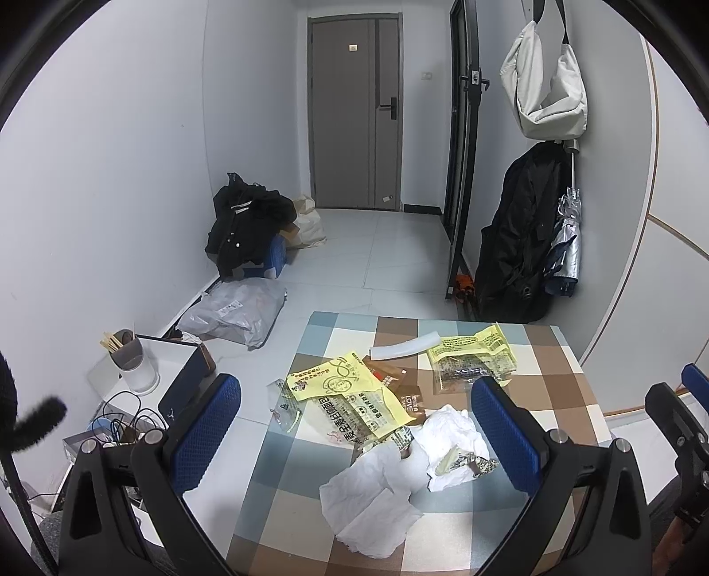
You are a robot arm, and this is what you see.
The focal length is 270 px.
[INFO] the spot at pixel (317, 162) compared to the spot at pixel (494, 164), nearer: The spot at pixel (494, 164).
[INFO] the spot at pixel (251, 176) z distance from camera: 149 cm.
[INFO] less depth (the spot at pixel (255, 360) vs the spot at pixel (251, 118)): The spot at pixel (255, 360).
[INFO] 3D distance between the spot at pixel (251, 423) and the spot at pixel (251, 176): 143 cm.
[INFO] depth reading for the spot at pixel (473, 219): 119 cm.
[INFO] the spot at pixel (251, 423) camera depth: 71 cm.
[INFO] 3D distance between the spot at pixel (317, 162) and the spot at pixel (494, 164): 190 cm.
